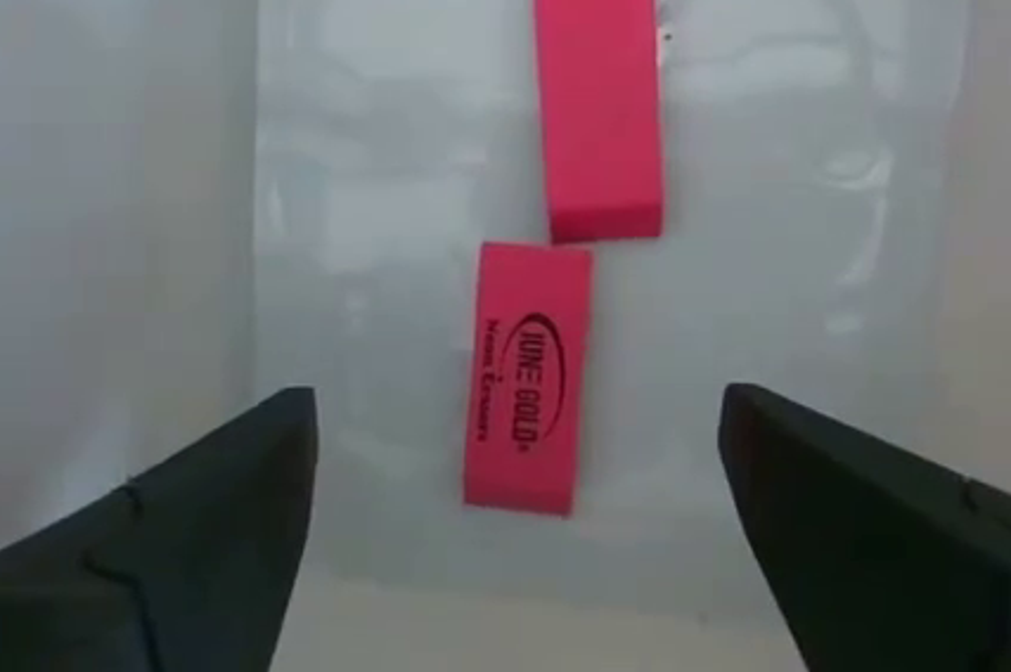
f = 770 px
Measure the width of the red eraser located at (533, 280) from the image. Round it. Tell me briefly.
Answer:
Looks like 2 centimeters.
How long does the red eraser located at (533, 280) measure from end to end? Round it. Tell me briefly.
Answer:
around 5 centimeters
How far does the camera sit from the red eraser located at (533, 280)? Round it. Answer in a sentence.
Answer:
That's 14 centimeters.
